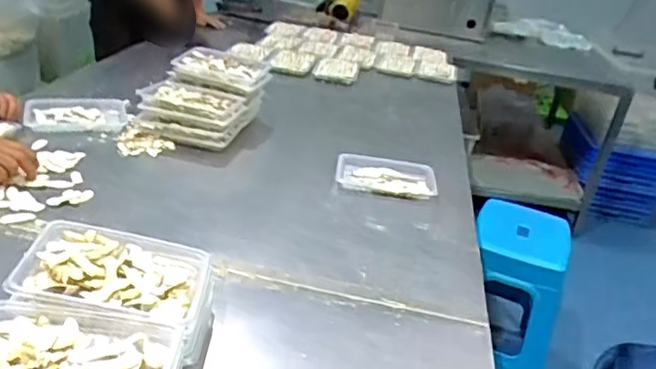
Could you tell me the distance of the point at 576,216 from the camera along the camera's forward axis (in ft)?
8.03

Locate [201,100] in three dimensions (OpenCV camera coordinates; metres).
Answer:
(-0.273, -0.181, 1.268)

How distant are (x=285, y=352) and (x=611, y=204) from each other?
2.11m

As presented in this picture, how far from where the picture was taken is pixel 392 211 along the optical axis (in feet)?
3.66

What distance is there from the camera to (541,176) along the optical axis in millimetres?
2566

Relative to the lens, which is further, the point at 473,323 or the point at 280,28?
the point at 280,28

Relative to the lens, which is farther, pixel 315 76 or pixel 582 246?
pixel 582 246

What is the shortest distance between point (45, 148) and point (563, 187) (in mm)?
2008

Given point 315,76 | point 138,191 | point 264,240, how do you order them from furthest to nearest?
point 315,76
point 138,191
point 264,240

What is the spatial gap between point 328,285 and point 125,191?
1.430ft

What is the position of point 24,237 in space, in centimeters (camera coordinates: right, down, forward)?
(-46.4, 8.1, 90.0)

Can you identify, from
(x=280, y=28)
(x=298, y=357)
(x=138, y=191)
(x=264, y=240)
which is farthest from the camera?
(x=280, y=28)

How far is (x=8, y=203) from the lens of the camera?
97.1cm

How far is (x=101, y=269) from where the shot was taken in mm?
700

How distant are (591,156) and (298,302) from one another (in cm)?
192.9

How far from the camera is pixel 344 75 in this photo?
1.85 m

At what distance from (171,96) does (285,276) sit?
1.894 feet

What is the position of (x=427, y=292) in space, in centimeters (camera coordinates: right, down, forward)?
(15.2, 16.5, 90.4)

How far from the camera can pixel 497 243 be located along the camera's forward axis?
1.53 m

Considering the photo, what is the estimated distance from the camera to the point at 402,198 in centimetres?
114.9

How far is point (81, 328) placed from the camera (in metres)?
0.64

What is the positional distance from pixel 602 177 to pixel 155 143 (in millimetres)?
1867

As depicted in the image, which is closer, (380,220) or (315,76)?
(380,220)
